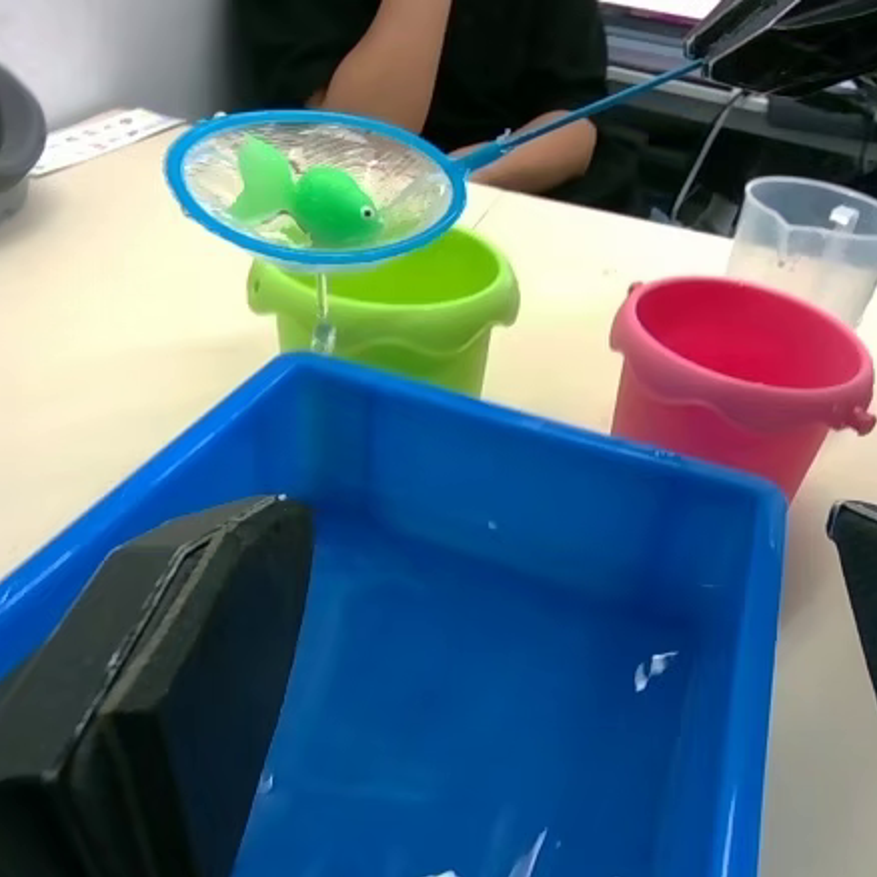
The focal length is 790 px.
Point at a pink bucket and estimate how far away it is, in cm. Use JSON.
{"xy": [709, 341], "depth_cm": 38.0}
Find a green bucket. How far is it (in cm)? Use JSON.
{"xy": [417, 315], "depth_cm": 29.4}
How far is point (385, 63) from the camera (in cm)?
95.6
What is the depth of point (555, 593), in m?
0.29
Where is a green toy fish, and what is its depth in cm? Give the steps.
Position in the image: (323, 201)
Endpoints: (240, 177), (381, 224)
Span in pixels = √((381 - 240)² + (224 - 177)²) = 149 px
Real span ≈ 4.4 cm
Depth = focal length × real span / span in pixels = 790 × 4.4 / 149 = 23.3 cm
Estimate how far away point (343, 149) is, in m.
0.27
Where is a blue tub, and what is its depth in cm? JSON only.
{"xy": [465, 749], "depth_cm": 23.5}
